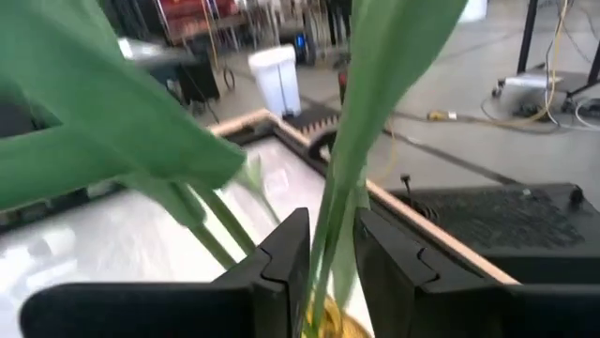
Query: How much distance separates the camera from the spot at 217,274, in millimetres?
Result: Approximately 322 mm.
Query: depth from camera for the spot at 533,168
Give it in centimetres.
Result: About 179.9 cm from the camera.
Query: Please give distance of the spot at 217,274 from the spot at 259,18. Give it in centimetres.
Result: Approximately 462.0 cm.
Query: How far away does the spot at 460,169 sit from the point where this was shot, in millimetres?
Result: Roughly 1912 mm from the viewpoint.
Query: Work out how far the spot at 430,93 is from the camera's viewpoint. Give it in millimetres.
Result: 3037 mm or so.
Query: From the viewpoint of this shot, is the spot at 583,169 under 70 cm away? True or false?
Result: false
